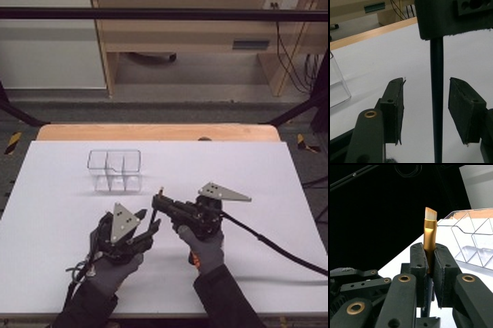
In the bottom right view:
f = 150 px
Is pixel (342, 260) located more distant from the camera compared to the small brush at (428, 229)? (Y/N)
Y

Distance from camera: which is greater, pixel (440, 174) or pixel (396, 173)? Answer in a sentence.
The more distant is pixel (440, 174).

Please compute the straight-line distance between the small brush at (428, 229) and pixel (396, 173). Roughly is fine. Tell me briefly.
About 1128 mm apart.

Which is the more distant of pixel (481, 291) and pixel (481, 176)? Answer in a sentence.
Pixel (481, 176) is the farther one.

From pixel (468, 176), how far is pixel (481, 176)? Roughly is fine. Tell me briefly.
About 123 mm apart.

Estimate the distance between the camera and pixel (483, 278). Roughly is fine. Answer in a sentence.
The depth is 271 mm.

Is pixel (468, 176) less than 3000 mm away from where the picture was taken? (Y/N)
Y

